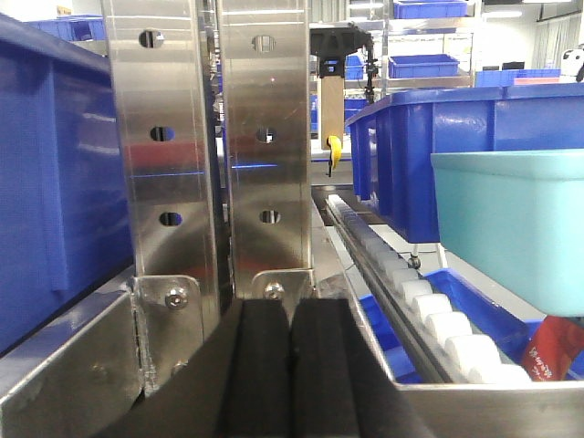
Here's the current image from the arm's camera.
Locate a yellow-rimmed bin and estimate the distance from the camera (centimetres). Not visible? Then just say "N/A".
N/A
Find a blue bin. Give the pixel, then the depth in centimetres. Not visible? Then just say "N/A".
511,228, 32.0 centimetres
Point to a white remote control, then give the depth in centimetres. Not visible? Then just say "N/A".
N/A
